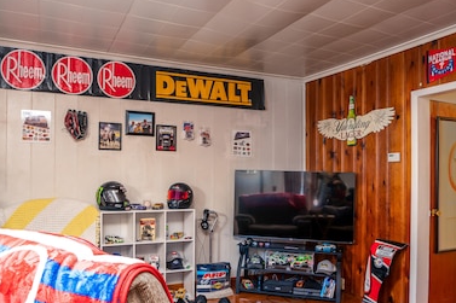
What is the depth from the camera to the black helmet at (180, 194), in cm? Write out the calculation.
Edge pixels: (180, 182), (180, 209)
True size across the line of sight ≈ 28.2 cm
Apparent size = 209 - 182 = 27 px
Focal length ≈ 390 px
Depth = focal length * true size / apparent size = 390 * 28.2 / 27 = 407.3 cm
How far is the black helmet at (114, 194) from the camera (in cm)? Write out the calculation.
Edge pixels: (96, 200), (128, 200)
True size across the line of sight ≈ 31.5 cm
Apparent size = 128 - 96 = 32 px
Depth = focal length * true size / apparent size = 390 * 31.5 / 32 = 383.9 cm
